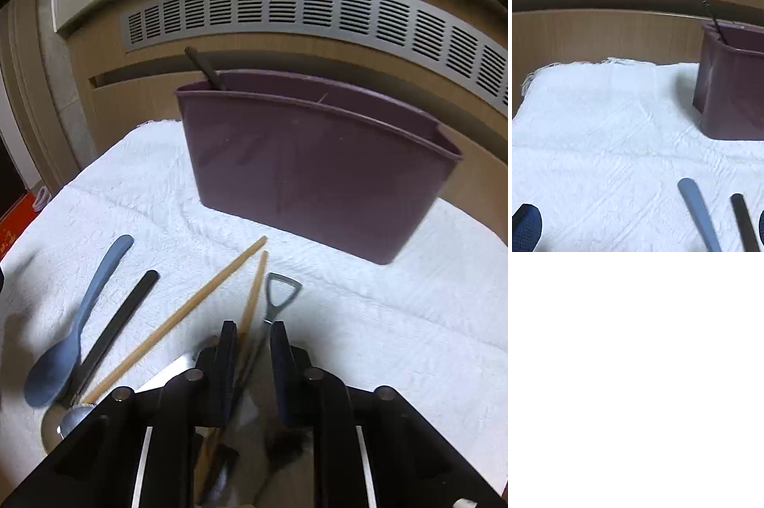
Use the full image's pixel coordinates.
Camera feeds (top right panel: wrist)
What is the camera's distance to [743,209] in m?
0.198

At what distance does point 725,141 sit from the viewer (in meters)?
0.269

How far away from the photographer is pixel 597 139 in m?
0.256

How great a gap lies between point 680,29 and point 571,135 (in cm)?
21.7

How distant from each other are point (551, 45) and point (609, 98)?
5.48 inches

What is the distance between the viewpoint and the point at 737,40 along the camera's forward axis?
27.0 cm

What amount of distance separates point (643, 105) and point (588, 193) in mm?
138

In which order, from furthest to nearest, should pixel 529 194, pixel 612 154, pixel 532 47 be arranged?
pixel 532 47
pixel 612 154
pixel 529 194

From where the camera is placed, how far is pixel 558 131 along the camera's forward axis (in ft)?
0.862

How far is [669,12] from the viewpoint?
341mm

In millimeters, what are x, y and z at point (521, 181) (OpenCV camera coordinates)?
(-104, 48, 208)

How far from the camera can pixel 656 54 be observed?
0.373 m

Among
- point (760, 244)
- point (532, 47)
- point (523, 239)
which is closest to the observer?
point (523, 239)

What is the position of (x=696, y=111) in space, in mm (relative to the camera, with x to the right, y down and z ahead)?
(70, -18, 306)

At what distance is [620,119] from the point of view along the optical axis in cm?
28.5

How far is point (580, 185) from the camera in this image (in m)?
0.211

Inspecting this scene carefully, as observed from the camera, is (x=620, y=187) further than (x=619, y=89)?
No

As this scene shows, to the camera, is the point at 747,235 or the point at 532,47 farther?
the point at 532,47

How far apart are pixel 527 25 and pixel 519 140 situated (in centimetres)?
19.4

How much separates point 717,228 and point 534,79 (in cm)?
30.4

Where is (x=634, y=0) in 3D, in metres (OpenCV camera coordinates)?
(-0.006, -0.175, 0.329)

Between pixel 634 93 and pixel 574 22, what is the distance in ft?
0.462

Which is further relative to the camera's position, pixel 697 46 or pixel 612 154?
pixel 697 46
